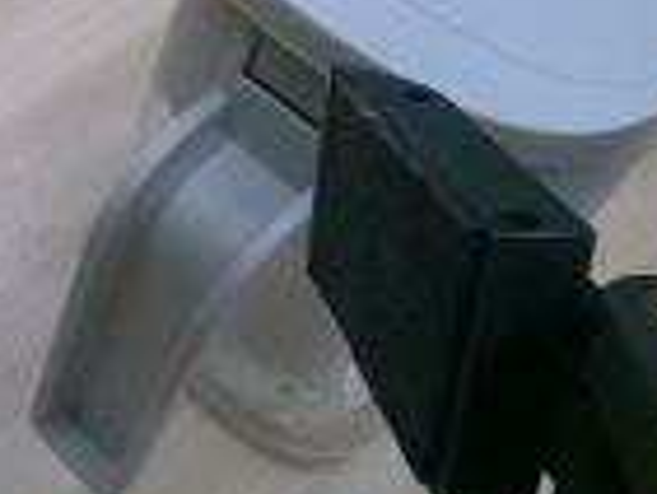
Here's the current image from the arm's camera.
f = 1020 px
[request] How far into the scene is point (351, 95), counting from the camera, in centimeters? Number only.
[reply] 10.2
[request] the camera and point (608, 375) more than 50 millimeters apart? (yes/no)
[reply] Yes
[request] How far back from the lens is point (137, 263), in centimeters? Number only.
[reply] 14.3
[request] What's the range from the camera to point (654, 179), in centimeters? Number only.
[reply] 30.3
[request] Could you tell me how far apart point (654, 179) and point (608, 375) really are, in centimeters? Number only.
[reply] 23.4
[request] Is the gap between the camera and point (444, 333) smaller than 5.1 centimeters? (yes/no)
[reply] No
